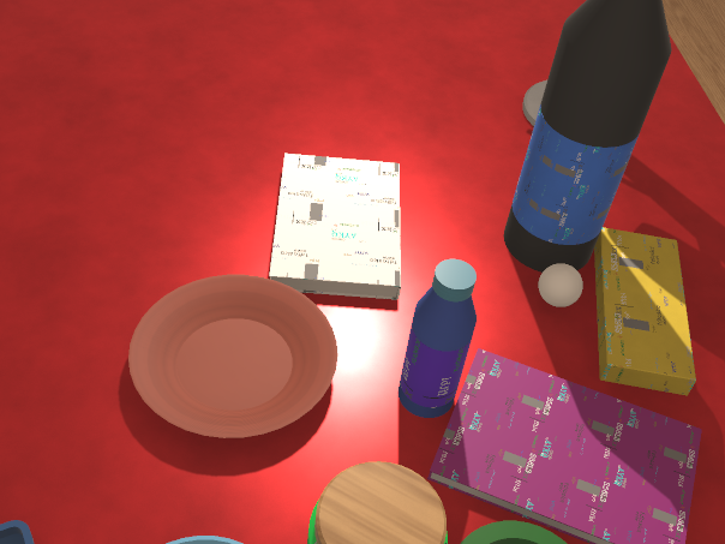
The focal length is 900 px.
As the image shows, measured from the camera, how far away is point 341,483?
1.830 feet

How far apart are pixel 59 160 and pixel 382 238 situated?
0.336 metres

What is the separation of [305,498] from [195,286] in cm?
21.5

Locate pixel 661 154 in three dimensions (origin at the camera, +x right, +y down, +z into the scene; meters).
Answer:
(0.336, -0.132, 1.005)

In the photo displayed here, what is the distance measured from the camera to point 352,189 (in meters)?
0.887

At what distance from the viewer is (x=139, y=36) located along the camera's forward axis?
3.495 feet

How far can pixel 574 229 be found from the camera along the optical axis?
815 millimetres

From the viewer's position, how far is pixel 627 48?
0.685 metres

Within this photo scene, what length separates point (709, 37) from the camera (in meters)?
2.511

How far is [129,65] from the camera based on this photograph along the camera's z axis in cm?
102.4

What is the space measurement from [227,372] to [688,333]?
0.402 meters

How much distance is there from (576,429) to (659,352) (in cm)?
11.3

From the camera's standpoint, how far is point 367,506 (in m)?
0.549

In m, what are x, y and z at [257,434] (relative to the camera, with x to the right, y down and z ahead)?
(-0.079, 0.122, 0.682)

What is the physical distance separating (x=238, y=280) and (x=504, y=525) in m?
0.308

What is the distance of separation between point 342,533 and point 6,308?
1.287ft

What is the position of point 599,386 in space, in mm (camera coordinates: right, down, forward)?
(203, 98, 770)

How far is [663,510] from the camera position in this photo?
67.8 centimetres
